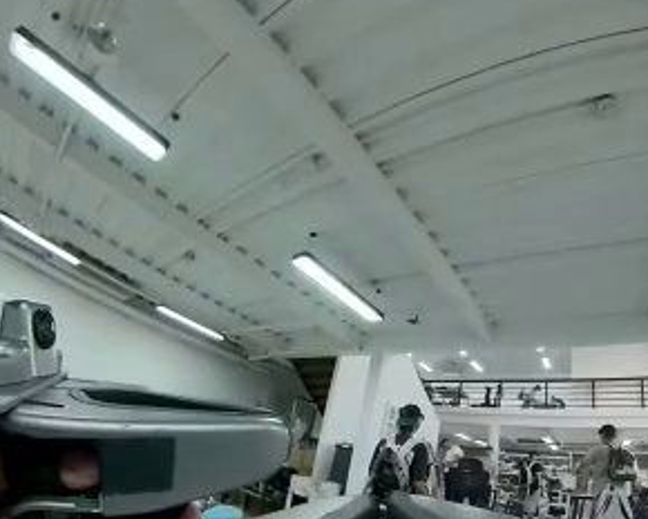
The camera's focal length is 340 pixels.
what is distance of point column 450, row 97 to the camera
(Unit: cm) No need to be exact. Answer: 180 centimetres
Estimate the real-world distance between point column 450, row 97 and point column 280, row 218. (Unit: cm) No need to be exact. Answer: 189 centimetres
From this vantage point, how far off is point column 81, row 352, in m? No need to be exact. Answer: 4.76 metres
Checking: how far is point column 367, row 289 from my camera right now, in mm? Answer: 3969 millimetres
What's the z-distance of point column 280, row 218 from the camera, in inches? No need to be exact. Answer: 128 inches
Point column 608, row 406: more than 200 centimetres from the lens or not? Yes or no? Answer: Yes
